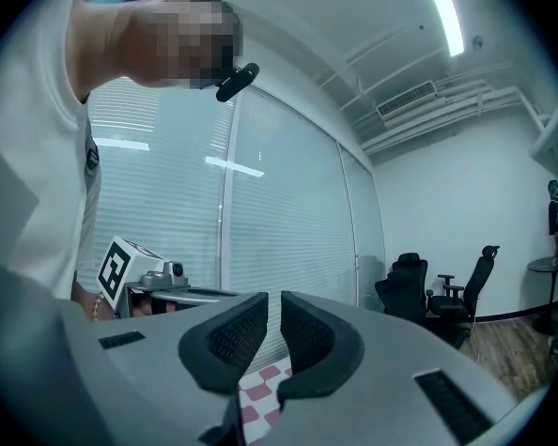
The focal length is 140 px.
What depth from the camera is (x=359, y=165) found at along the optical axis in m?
1.76

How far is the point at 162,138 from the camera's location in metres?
0.43

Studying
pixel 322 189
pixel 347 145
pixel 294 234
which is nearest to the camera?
pixel 294 234

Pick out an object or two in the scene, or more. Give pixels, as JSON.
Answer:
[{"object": "checked cloth", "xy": [261, 397]}]

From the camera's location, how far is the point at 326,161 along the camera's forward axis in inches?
45.43

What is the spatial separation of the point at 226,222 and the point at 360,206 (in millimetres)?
1434

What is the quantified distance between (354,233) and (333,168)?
62.6 cm

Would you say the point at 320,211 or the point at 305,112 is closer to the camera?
the point at 320,211

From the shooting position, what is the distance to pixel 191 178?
1.637ft

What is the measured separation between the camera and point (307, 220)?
855 mm

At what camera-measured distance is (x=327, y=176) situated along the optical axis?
1.11 m

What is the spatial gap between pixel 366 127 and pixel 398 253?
2160mm

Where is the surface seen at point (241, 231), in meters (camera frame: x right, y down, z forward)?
(-0.158, 0.036, 0.590)

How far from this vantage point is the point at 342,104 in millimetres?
1886

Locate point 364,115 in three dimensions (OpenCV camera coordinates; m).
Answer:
(1.449, -1.821, 1.842)

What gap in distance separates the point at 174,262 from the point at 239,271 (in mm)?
417

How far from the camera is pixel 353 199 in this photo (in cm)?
134.9

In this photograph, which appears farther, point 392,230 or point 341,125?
point 392,230
